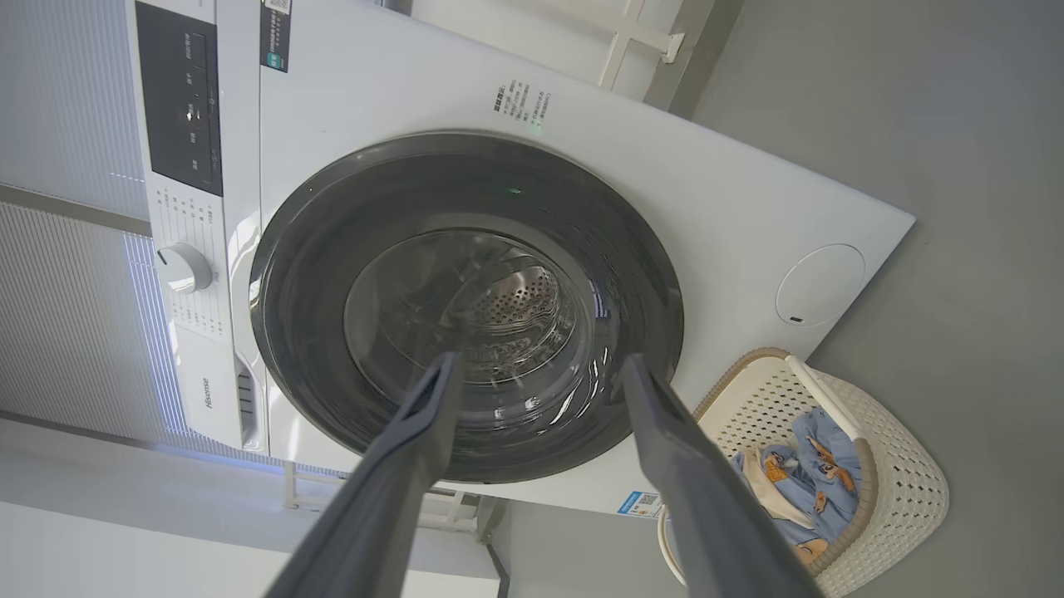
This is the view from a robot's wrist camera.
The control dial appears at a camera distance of 419 millimeters.
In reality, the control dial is 52 millimeters wide.
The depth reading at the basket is 504 millimeters.
